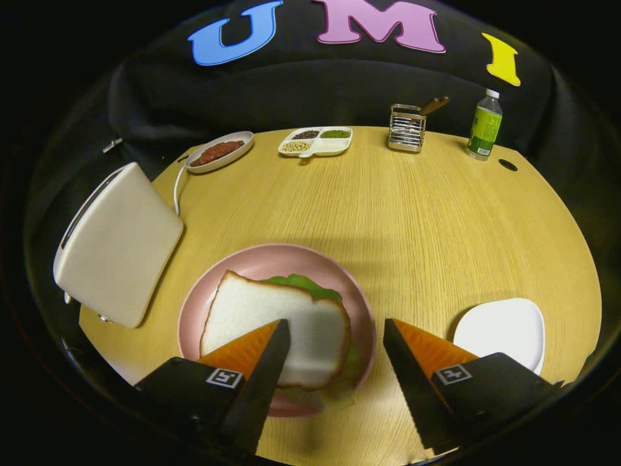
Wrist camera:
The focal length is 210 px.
**The surface at (x=173, y=287) vs the leafy greens at (x=306, y=283): is the first one nearer the camera?
A: No B: Yes**
A

**The pink plate at (x=254, y=259) vs the surface at (x=229, y=101): is the first one nearer the camera?
A: Yes B: No**
A

**The surface at (x=500, y=276) vs the surface at (x=286, y=382): is the first one nearer the camera?
A: Yes B: No**
B

**The surface at (x=401, y=205) vs the surface at (x=281, y=316): is the first one nearer the camera?
A: No B: Yes**
A

**How far apart, point to point, are the leafy greens at (x=306, y=283) and the pink plate at (x=254, y=259)?
A: 68 millimetres B: 24 millimetres C: 40 millimetres**
A

